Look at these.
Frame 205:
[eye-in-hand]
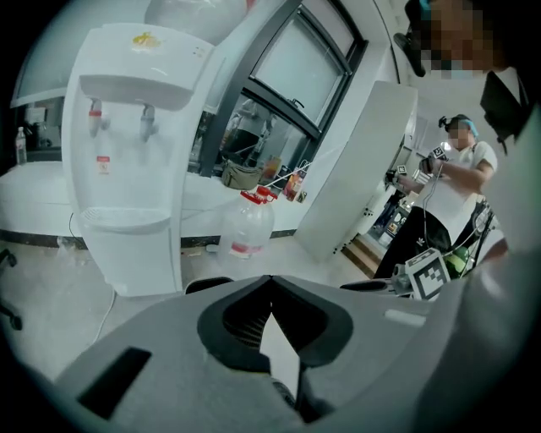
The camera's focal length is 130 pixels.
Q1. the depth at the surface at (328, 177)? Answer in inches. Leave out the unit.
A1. 44.2

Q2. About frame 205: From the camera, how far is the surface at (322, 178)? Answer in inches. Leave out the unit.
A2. 45.2

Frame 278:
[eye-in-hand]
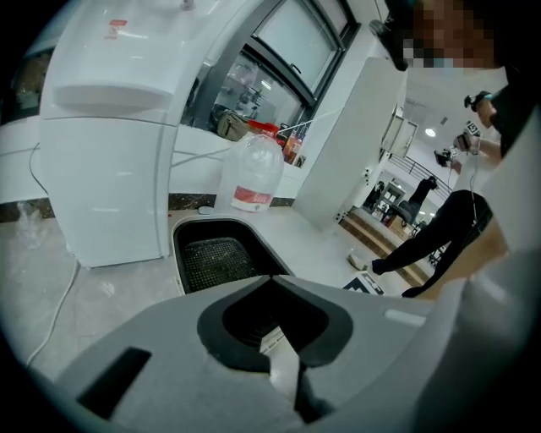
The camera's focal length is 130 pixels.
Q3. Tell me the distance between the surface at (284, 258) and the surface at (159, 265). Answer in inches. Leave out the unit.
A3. 20.3

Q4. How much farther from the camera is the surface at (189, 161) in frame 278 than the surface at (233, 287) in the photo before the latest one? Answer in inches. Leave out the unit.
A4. 15.8

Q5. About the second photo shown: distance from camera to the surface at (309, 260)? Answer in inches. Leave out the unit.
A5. 26.7

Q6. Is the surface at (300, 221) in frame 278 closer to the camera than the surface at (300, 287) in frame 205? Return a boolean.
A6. false

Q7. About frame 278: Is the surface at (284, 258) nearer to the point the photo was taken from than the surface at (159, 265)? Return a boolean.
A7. false

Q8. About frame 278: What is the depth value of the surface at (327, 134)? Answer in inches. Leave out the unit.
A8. 39.8

